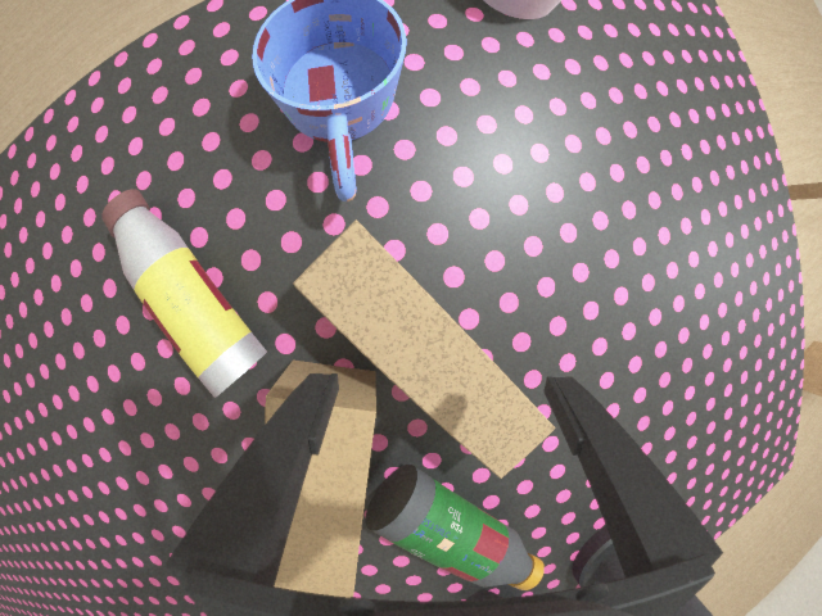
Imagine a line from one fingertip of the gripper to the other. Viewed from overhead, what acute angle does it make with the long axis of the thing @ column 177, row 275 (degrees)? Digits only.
51
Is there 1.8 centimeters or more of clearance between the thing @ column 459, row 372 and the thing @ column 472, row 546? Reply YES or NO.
YES.
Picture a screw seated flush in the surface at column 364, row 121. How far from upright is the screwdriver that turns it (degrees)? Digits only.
88
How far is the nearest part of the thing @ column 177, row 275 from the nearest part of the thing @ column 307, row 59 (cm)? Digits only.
8.7
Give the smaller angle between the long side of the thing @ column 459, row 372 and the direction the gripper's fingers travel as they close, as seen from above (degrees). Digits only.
45
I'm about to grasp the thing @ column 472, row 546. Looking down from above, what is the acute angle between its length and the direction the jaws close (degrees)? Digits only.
40
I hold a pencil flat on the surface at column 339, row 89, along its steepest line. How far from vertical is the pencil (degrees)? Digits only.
90
